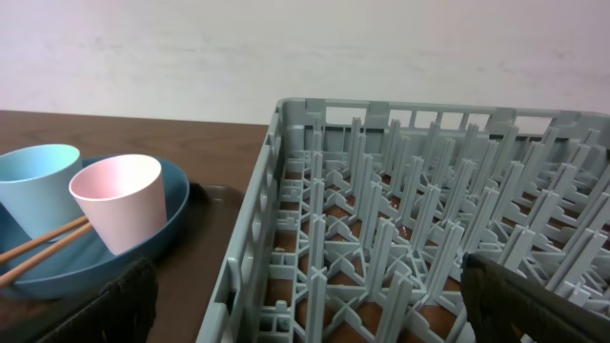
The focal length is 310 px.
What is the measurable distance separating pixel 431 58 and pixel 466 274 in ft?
1.71

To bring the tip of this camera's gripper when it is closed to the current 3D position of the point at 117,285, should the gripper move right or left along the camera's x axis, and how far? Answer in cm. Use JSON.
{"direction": "left", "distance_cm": 4.7}

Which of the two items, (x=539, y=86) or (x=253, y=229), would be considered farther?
(x=539, y=86)

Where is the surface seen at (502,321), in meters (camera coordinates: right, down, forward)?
(0.047, 0.035, 0.071)

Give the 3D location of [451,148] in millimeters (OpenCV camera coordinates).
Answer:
(186, -28, 384)

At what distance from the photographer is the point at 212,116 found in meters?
0.61

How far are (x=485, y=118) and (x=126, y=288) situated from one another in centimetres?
50.9

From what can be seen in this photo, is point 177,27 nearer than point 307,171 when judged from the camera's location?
No

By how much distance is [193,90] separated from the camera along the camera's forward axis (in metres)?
0.59

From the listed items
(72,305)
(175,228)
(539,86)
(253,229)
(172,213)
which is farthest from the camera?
(539,86)

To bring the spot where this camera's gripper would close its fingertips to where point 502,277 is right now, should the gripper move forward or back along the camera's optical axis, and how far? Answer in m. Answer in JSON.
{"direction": "back", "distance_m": 0.020}

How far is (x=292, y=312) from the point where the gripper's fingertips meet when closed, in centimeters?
18.1

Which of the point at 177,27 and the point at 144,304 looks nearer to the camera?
the point at 144,304

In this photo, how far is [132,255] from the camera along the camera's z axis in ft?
0.88

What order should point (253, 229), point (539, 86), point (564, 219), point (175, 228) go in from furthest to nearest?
point (539, 86) > point (564, 219) > point (175, 228) > point (253, 229)

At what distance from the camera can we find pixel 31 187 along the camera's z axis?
274 millimetres

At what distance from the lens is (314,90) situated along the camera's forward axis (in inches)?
22.43

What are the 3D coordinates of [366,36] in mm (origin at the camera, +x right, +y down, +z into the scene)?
(108, -224, 516)

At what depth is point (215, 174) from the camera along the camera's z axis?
45.3 centimetres

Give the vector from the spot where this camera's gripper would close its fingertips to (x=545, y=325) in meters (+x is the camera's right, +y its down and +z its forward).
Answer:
(0.048, -0.004, -0.034)

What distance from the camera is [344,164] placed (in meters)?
0.46

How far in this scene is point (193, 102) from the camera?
60.1 cm

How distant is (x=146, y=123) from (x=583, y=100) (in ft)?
2.64

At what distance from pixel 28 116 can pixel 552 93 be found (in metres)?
0.99

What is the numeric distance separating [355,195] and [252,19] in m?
0.34

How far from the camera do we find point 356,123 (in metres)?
0.44

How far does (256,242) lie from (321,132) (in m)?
0.23
